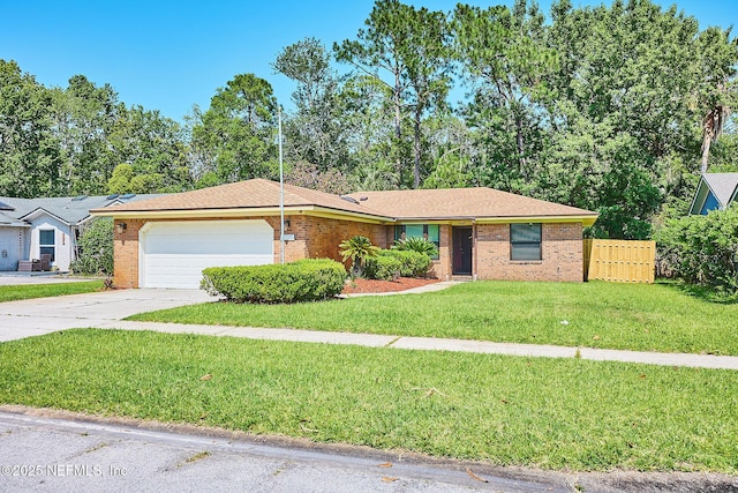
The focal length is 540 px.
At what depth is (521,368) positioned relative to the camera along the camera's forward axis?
635cm

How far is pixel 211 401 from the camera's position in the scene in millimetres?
5109

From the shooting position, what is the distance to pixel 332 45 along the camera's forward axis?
111ft

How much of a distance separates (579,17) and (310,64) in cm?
2146

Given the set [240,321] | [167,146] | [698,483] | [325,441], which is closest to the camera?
[698,483]

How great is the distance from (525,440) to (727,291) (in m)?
13.0

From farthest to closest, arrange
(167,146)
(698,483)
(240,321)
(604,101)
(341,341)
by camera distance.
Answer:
1. (167,146)
2. (604,101)
3. (240,321)
4. (341,341)
5. (698,483)

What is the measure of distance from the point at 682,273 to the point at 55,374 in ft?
66.7

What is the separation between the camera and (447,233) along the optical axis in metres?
21.4

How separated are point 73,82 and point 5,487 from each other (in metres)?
61.4

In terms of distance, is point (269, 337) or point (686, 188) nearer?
point (269, 337)

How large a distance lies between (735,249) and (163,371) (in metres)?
14.9

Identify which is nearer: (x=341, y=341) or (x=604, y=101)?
(x=341, y=341)

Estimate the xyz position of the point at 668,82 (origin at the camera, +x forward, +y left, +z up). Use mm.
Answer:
(26875, -14992, 8204)

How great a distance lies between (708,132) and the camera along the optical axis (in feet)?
92.8

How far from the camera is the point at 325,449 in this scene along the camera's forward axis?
13.6 feet

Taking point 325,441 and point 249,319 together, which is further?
point 249,319

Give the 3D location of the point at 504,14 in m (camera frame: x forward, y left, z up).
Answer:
(29.12, -7.36, 12.58)

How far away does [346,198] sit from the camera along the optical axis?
2305 centimetres

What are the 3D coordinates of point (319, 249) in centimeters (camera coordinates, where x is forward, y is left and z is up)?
(1658, 151, -11)

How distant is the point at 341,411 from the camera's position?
4.80 m

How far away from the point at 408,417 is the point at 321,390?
114cm

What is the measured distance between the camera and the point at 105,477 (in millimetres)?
3713
